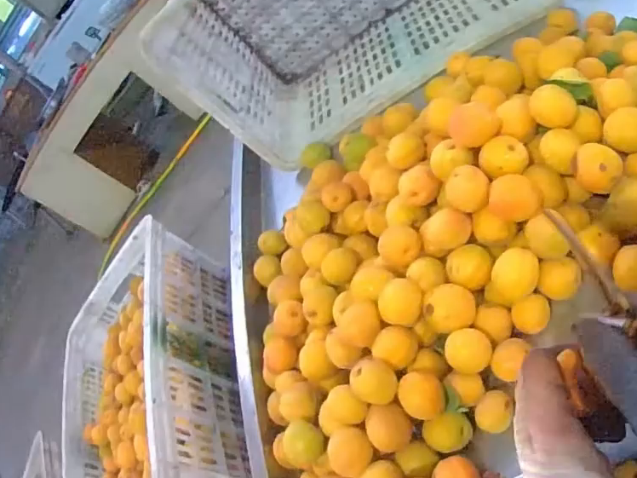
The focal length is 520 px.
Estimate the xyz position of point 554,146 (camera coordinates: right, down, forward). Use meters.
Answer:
(0.208, -0.090, 0.437)

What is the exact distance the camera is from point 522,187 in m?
0.431

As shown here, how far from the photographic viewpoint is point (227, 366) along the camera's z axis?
30.56 inches

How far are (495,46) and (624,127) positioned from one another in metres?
0.390

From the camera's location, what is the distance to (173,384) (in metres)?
0.675

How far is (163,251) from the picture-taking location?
2.770ft

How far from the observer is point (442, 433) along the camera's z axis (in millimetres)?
435

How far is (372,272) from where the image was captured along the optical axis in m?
0.510

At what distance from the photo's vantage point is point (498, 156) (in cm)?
44.9

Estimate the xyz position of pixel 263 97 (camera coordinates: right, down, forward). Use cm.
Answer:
(-11.0, -24.1, 89.1)

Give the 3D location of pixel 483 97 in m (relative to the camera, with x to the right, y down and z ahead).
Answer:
(0.166, -0.155, 0.529)

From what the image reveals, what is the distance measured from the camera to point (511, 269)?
43.3 cm

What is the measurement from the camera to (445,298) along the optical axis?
454 mm
